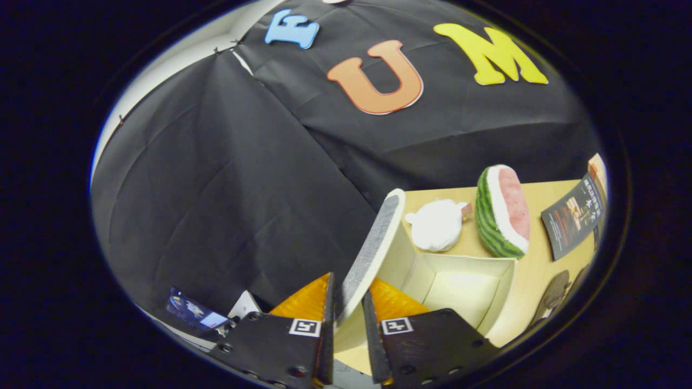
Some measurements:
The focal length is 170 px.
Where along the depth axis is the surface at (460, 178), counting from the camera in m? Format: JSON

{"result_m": 0.595}

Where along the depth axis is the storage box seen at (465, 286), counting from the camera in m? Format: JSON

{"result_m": 0.294}

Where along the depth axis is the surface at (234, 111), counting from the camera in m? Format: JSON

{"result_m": 0.585}

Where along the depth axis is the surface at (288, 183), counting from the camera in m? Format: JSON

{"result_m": 0.771}

